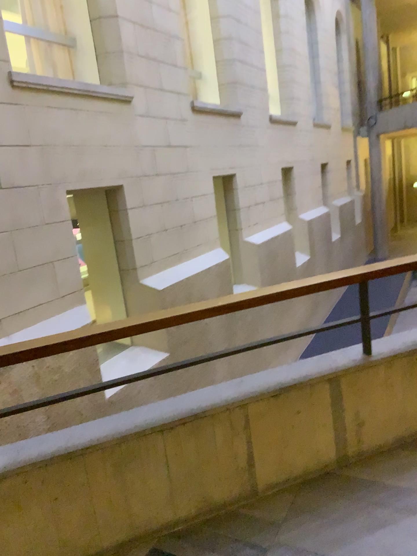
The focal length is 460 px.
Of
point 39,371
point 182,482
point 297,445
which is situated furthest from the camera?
point 39,371

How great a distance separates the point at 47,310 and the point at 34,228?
2.83ft

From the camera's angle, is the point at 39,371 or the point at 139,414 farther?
the point at 39,371

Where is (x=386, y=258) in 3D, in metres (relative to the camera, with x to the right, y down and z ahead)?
(0.91, -0.07, 2.35)

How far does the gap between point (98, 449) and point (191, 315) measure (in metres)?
0.65

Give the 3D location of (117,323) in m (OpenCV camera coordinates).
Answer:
(-0.37, 0.21, 1.89)

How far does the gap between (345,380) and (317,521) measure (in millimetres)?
633

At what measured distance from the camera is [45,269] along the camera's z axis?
4.82 meters

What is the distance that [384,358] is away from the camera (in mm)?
2330

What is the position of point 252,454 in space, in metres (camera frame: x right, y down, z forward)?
(0.20, 0.82, 2.08)

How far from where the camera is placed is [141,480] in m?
1.91

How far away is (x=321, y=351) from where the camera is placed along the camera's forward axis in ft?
7.72

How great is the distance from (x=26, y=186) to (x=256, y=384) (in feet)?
11.5

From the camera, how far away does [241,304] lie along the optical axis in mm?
2008

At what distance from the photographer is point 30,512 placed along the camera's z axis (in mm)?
1775

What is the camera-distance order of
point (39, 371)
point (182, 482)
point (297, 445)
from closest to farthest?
point (182, 482) < point (297, 445) < point (39, 371)

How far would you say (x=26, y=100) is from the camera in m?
4.55

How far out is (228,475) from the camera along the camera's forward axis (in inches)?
81.1

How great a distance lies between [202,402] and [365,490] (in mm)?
831

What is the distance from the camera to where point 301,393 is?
7.02 feet

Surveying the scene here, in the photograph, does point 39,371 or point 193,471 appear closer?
point 193,471

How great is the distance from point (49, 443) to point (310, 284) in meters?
1.31
